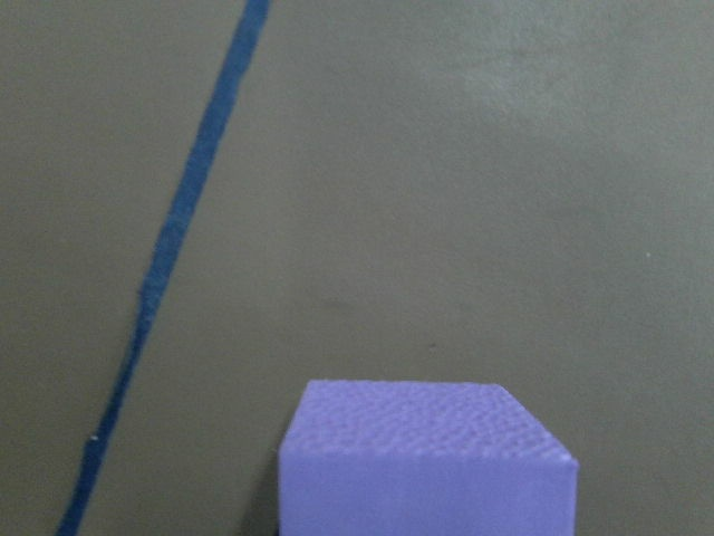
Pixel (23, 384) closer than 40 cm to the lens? Yes
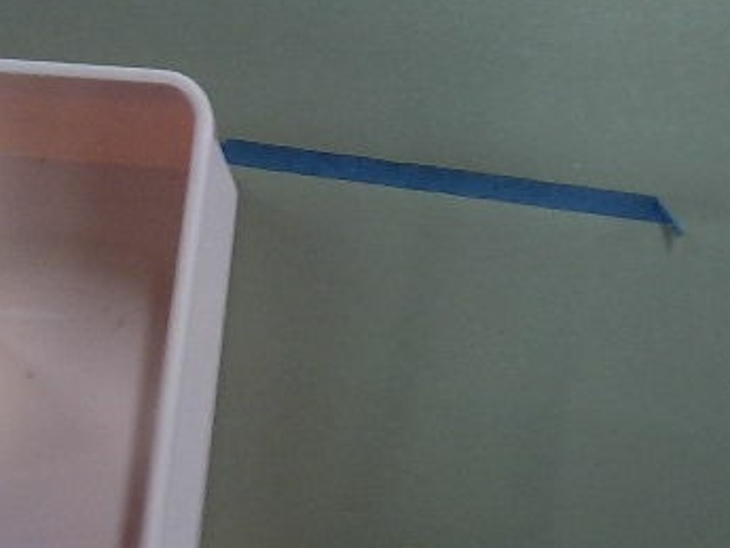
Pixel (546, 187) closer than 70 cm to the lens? Yes
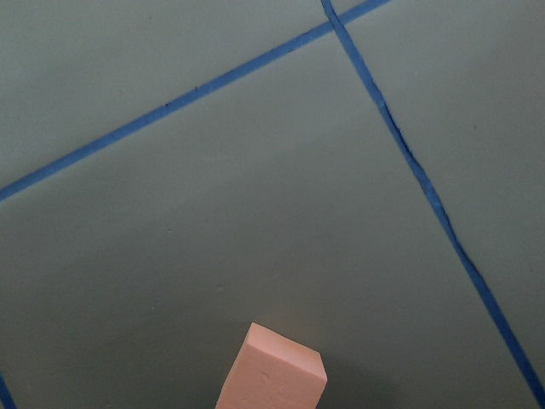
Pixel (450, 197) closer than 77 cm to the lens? Yes
